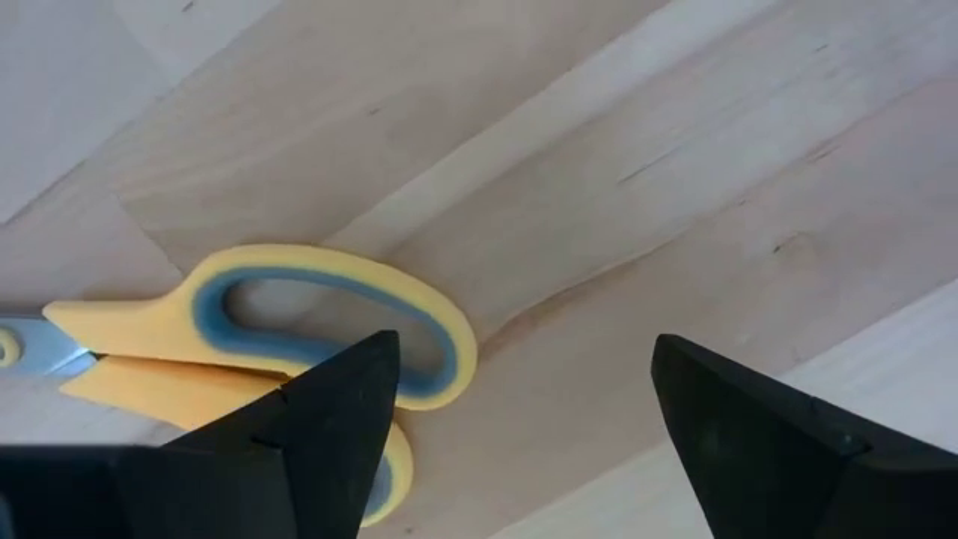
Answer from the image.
Determine if the yellow-handled scissors at (174, 328) is positioned left of the end effector. Answer yes or no. yes
